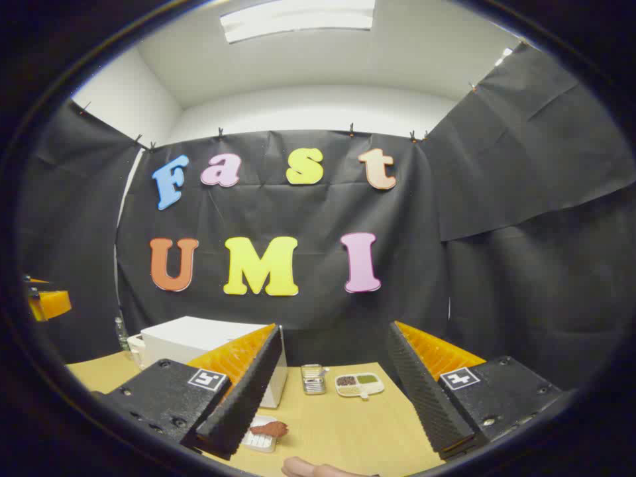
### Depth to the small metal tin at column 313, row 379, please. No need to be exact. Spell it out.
fifty-eight centimetres

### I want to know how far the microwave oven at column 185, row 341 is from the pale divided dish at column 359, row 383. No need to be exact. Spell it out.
fifty-eight centimetres

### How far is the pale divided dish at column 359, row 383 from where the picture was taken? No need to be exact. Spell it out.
fifty-six centimetres

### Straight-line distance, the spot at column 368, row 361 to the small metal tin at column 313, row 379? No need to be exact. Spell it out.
thirty-seven centimetres

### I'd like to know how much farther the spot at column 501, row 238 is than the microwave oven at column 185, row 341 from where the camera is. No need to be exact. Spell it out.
nine centimetres

